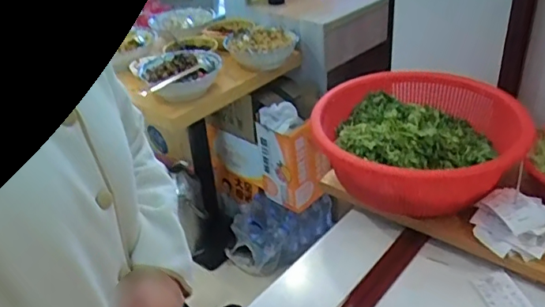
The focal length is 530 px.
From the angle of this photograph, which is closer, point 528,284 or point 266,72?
point 528,284

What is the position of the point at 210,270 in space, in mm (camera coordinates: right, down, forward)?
(-205, 385, 1760)

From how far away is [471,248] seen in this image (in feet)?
2.376

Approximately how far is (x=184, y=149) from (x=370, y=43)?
0.692m

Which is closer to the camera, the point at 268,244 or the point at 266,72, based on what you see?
the point at 266,72

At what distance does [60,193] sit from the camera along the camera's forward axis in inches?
22.22

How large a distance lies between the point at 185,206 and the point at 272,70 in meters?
0.584

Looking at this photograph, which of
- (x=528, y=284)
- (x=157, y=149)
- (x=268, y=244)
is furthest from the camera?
(x=157, y=149)

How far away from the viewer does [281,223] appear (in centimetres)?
166.7

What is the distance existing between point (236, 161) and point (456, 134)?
99.2 centimetres

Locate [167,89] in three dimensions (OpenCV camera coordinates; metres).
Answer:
(-0.252, -0.155, 1.285)

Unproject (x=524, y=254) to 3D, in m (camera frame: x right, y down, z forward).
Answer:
(0.324, 0.130, 0.687)

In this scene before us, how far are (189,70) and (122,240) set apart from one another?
26.77 inches

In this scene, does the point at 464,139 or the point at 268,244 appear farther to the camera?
the point at 268,244

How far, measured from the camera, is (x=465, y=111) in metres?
0.819

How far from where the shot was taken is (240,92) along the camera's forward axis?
1416 millimetres

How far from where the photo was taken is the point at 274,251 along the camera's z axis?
166.2 centimetres

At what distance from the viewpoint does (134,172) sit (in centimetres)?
70.7

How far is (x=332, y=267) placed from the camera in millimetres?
784

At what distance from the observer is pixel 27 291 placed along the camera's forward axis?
0.563 meters

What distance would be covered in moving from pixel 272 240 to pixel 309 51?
582mm

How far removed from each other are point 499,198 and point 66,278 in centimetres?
54.4

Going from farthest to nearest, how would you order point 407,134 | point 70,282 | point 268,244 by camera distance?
point 268,244 > point 407,134 > point 70,282
